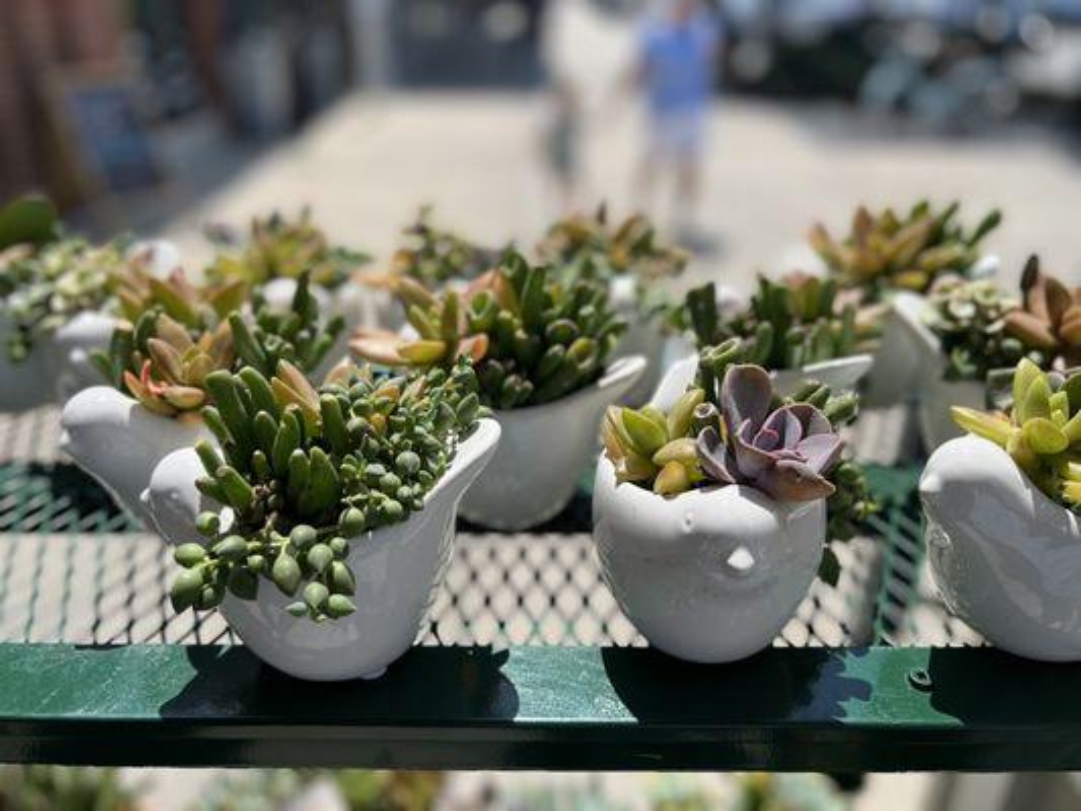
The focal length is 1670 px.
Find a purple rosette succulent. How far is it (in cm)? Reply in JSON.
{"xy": [769, 440], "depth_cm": 63.4}
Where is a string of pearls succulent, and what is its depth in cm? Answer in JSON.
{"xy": [315, 477], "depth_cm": 60.9}
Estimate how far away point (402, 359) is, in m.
0.721
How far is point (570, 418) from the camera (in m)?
0.748
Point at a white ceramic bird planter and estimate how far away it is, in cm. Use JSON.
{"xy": [374, 566], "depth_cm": 62.5}
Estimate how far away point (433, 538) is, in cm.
64.5
